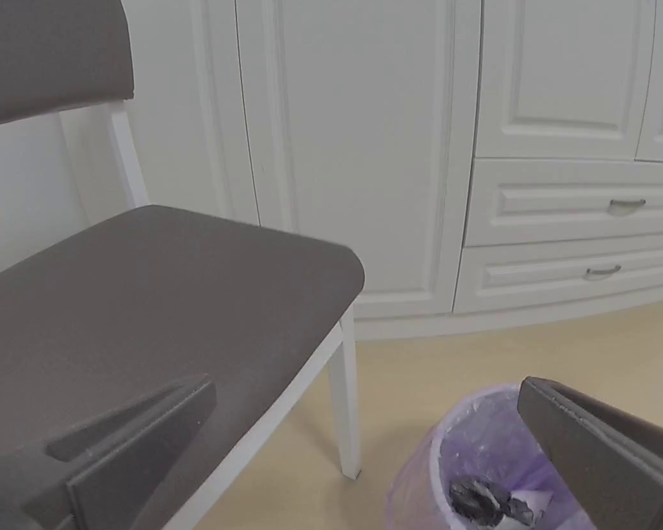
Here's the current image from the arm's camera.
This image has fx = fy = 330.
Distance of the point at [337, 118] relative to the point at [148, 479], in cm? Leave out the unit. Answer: 54.0
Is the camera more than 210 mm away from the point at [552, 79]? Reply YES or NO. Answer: YES
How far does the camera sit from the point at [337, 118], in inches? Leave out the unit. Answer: 20.4
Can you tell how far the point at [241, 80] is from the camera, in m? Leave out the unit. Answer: 0.489
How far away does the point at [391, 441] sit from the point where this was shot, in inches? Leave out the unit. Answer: 23.0
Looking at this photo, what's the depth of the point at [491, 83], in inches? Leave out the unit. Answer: 18.4
